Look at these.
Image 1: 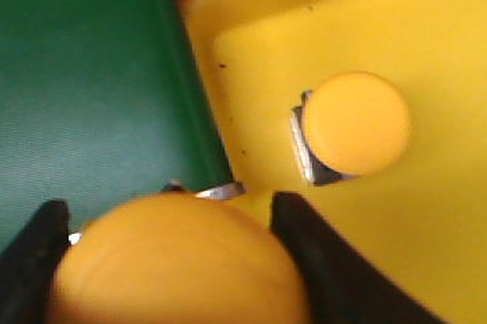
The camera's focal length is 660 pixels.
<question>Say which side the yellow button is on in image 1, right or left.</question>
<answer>right</answer>
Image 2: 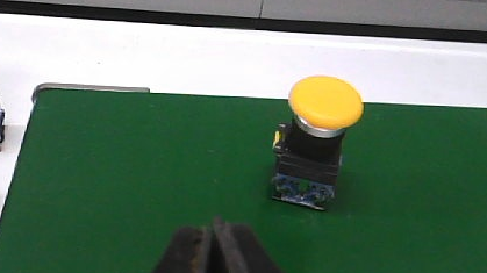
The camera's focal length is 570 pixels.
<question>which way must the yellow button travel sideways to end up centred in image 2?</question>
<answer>left</answer>
